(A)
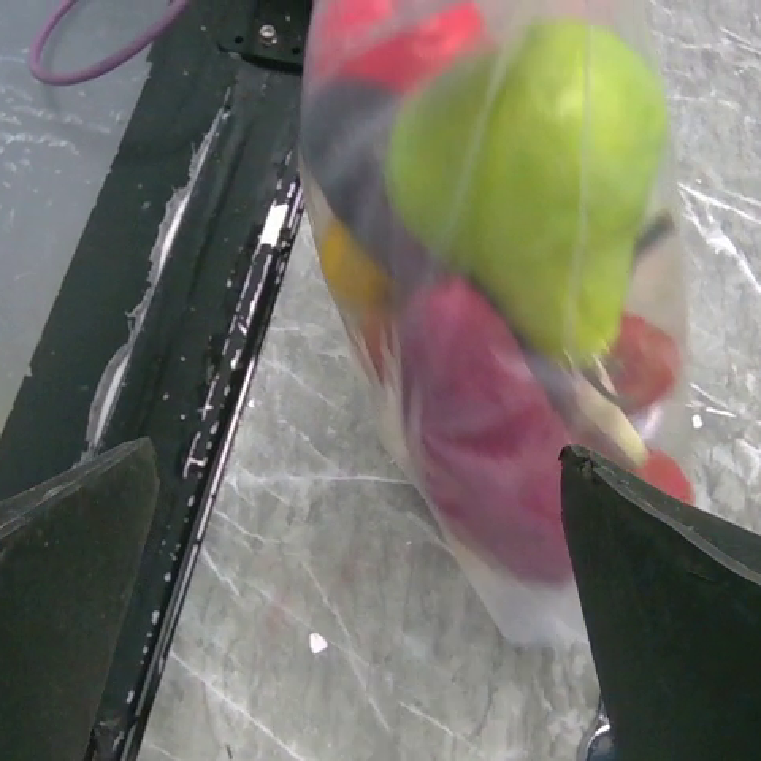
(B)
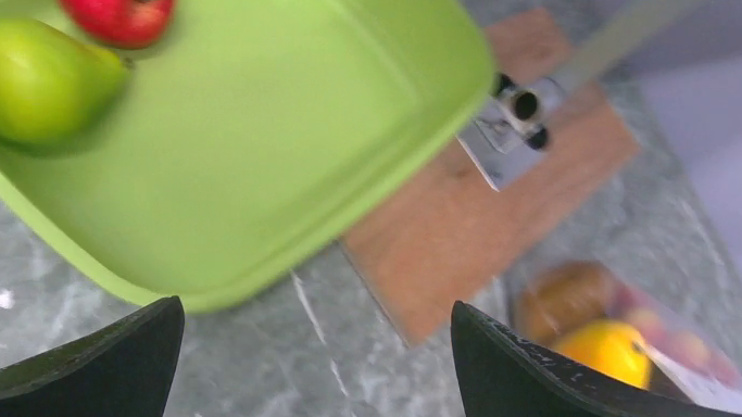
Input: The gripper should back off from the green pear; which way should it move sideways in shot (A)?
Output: left
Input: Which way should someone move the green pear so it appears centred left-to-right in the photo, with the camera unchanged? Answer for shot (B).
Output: right
